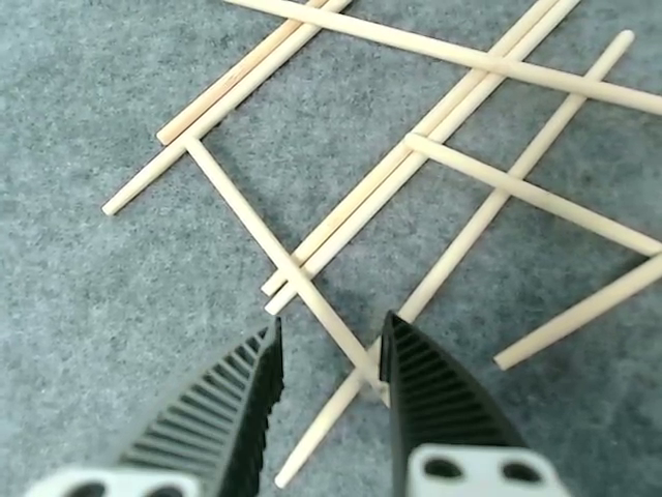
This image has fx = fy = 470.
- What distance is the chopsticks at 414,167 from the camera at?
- ~16.7 cm
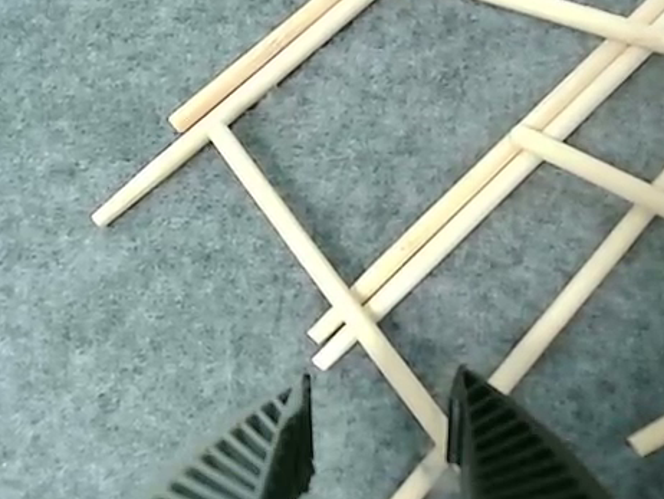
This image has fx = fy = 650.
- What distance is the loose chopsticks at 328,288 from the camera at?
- ~16.4 cm
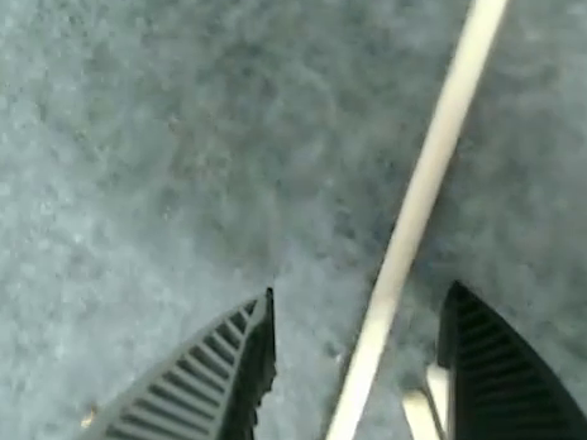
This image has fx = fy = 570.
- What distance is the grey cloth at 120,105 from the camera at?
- ~15.6 cm
